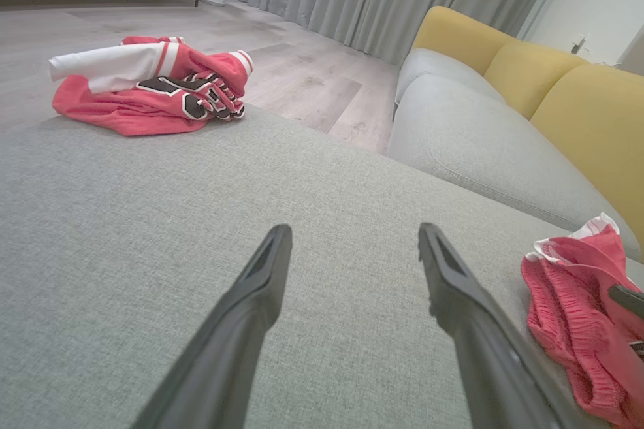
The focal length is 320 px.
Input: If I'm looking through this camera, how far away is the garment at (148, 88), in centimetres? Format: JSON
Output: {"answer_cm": 32.6}
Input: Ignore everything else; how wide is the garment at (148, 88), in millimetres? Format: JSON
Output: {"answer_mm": 102}
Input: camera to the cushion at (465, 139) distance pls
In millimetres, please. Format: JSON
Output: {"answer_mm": 758}
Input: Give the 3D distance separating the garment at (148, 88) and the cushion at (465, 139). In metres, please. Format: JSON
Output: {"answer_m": 0.646}
